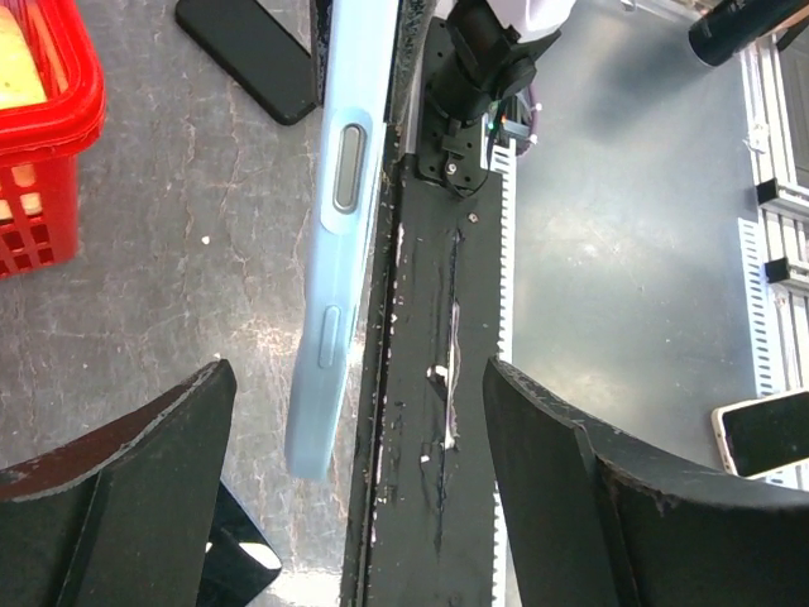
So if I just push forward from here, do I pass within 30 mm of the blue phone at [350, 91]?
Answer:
No
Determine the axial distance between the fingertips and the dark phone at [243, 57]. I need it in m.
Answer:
0.419 m
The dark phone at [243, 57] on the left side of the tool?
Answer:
Yes
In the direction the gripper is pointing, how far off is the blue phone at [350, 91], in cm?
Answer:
1.9 cm
